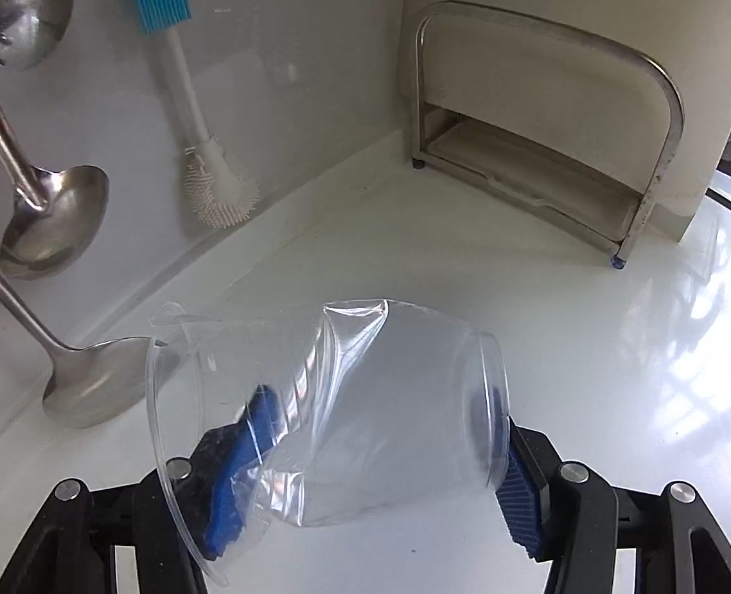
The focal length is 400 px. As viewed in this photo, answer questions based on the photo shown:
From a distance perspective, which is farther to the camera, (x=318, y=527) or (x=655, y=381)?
(x=655, y=381)

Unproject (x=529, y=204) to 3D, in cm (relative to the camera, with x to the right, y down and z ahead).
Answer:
(13.6, -7.7, 30.1)

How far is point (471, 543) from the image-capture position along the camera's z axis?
0.18 m

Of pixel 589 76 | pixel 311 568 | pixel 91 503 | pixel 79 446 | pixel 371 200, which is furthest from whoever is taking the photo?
pixel 371 200

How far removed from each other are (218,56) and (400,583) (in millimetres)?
314

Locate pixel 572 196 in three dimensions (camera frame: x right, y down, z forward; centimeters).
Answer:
(17.6, -8.6, 29.5)

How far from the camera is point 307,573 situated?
174 mm

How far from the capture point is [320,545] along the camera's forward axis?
18.3cm

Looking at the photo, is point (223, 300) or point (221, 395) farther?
point (223, 300)

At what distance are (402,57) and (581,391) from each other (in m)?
0.29

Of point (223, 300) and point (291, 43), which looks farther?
point (223, 300)

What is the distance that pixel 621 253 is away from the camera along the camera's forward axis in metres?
0.26

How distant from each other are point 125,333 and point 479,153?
1.103 feet

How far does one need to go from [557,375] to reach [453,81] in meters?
0.24

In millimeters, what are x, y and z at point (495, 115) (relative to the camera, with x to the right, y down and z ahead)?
(104, -146, 280)

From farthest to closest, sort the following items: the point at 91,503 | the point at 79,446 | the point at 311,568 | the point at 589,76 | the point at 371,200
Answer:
the point at 371,200 > the point at 79,446 > the point at 589,76 > the point at 311,568 > the point at 91,503

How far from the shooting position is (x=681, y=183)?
0.20 metres

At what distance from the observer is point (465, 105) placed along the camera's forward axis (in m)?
0.29

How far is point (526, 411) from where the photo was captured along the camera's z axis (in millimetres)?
218

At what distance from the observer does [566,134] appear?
0.24m

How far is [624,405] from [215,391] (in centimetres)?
25.5

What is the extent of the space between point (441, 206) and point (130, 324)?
27.0 centimetres

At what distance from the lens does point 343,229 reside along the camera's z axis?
0.33 m
